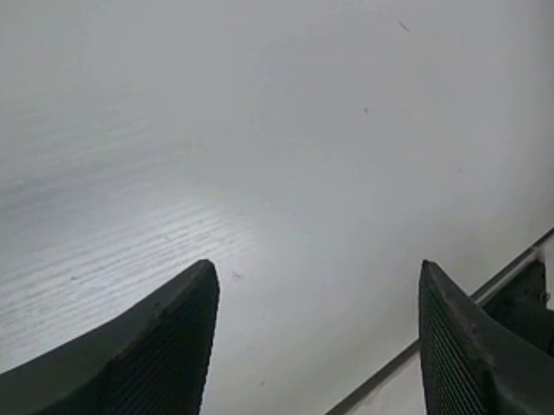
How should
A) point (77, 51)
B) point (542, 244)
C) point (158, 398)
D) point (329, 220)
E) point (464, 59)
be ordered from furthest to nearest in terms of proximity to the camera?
point (542, 244) > point (464, 59) > point (329, 220) > point (77, 51) > point (158, 398)

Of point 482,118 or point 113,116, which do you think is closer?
point 113,116

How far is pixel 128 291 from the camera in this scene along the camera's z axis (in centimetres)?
34.0

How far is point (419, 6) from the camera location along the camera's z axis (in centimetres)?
48.9

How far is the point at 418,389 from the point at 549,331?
0.455 feet

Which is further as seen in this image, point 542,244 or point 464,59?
point 542,244

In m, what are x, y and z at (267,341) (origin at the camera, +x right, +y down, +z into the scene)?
(-0.005, 0.081, 0.416)

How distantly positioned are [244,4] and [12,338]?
0.665 ft

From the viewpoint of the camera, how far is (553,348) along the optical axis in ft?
1.869

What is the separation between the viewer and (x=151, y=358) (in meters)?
0.100

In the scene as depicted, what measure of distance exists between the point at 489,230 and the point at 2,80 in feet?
1.485

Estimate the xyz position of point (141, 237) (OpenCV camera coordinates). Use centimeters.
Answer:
(-6.6, 1.5, 34.1)

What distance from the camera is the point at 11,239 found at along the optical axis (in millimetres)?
295

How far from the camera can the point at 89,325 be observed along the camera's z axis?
0.327 metres

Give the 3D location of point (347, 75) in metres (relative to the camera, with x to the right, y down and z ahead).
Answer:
(0.046, -0.086, 0.438)

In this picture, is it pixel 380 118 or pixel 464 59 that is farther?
pixel 464 59

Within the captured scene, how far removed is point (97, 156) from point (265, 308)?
0.478 feet

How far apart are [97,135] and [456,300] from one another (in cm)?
23.4

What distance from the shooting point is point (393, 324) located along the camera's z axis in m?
0.515

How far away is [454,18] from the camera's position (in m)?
0.525

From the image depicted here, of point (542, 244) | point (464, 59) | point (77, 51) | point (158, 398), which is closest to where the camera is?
point (158, 398)

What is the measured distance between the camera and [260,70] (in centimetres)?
38.4

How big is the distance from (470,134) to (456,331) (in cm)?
49.0
